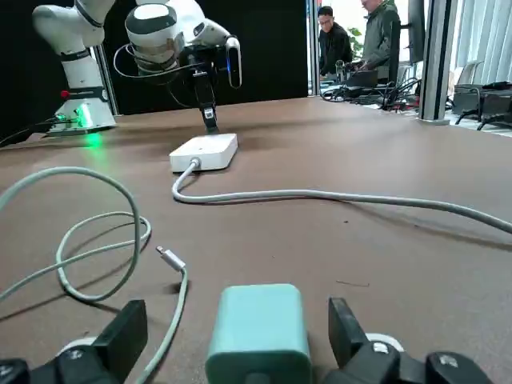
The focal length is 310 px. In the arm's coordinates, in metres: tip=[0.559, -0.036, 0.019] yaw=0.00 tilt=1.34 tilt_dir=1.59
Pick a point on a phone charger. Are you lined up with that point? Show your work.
Phone charger: pixel (258, 328)
Where the gripper would land if lowered vertically: (240, 301)
Error right in the picture ≈ 0.010 m
Error up in the picture ≈ -0.024 m
Picture right, in the arm's axes = (cos(yaw), sin(yaw)) = (cos(0.00), sin(0.00)) = (1.000, 0.000)
Picture up, in the arm's axes = (-sin(yaw), cos(yaw)) = (0.000, 1.000)
Move = error right * picture right + error up * picture up = 0.010 * (1.000, 0.000) + (-0.024) * (0.000, 1.000) = (0.010, -0.024) m
Goal = tip + move = (0.559, -0.036) + (0.010, -0.024) = (0.569, -0.060) m
Distance to move = sqrt(0.010^2 + (-0.024)^2) = 0.026 m
Lined up (within 0.02 m)? 0.026 >= 0.02, so no
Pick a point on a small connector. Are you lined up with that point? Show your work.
Small connector: pixel (172, 258)
Where the gripper would land if lowered vertically: (240, 301)
Error right in the picture ≈ -0.050 m
Error up in the picture ≈ 0.055 m
Picture right, in the arm's axes = (cos(yaw), sin(yaw)) = (cos(0.00), sin(0.00)) = (1.000, 0.000)
Picture up, in the arm's axes = (-sin(yaw), cos(yaw)) = (0.000, 1.000)
Move = error right * picture right + error up * picture up = -0.050 * (1.000, 0.000) + 0.055 * (0.000, 1.000) = (-0.050, 0.055) m
Goal = tip + move = (0.559, -0.036) + (-0.050, 0.055) = (0.509, 0.019) m
Distance to move = sqrt((-0.050)^2 + 0.055^2) = 0.074 m
Lined up (within 0.02 m)? 0.074 >= 0.02, so no
